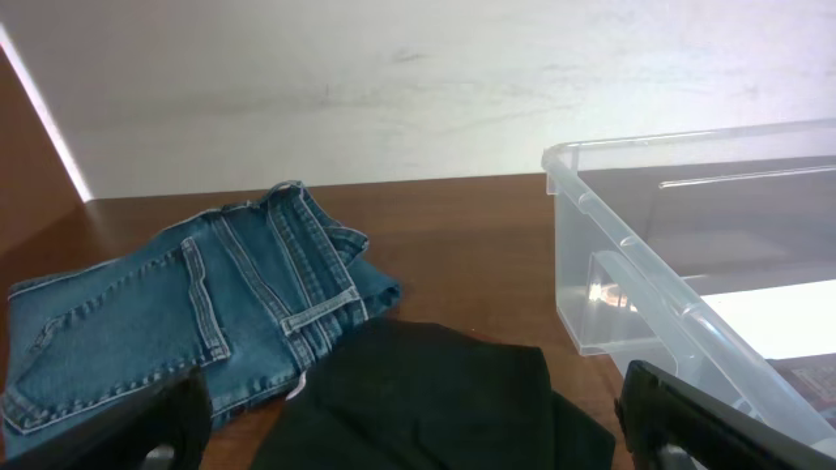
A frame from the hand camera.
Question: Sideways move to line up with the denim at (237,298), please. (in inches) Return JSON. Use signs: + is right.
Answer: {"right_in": -5.7}

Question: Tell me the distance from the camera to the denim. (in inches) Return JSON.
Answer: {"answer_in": 13.1}

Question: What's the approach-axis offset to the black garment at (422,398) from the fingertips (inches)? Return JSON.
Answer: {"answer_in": 4.4}

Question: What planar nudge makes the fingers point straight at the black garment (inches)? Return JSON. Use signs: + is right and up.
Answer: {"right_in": 0.1, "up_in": -4.9}

